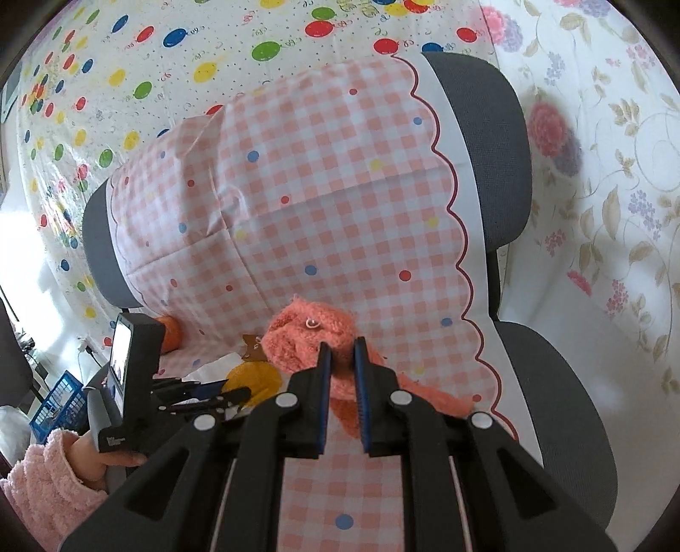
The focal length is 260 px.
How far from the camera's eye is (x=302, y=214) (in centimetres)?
29.3

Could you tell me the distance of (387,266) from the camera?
313 mm

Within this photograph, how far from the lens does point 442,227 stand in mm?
278

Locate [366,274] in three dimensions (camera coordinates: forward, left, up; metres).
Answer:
(0.323, -0.034, 0.014)

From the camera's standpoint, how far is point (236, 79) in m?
0.34

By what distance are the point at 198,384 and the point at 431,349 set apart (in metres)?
0.28

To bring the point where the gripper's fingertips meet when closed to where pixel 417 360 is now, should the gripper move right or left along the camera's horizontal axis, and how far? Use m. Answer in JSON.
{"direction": "right", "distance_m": 0.088}

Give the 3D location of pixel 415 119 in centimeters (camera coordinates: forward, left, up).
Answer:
(23.6, -8.4, 18.4)

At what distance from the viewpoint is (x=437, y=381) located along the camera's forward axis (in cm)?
25.1

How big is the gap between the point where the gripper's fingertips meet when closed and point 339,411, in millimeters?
32

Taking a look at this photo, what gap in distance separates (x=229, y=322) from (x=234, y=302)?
4.1cm

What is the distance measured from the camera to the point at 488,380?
0.23 m

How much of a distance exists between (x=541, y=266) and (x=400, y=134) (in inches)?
17.93

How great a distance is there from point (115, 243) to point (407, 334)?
52.5 centimetres

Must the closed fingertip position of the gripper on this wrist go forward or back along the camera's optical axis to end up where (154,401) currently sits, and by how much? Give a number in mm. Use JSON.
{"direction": "forward", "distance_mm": 37}

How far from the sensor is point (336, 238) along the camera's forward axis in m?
0.30

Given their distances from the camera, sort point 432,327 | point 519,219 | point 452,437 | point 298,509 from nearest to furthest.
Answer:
point 452,437
point 298,509
point 519,219
point 432,327

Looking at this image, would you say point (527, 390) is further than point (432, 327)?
No

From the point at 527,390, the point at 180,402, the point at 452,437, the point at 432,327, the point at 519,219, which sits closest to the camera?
the point at 452,437

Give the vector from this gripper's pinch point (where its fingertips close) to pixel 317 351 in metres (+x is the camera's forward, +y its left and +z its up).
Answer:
(-0.005, 0.012, 0.005)

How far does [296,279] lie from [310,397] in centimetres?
26.3

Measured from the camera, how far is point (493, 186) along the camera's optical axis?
0.24 meters

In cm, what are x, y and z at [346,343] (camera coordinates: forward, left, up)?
(11.9, -0.3, -2.6)

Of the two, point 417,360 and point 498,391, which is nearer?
point 498,391

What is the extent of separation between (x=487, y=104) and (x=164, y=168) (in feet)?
1.39

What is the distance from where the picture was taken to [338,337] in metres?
0.12

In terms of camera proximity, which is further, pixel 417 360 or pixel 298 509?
pixel 417 360
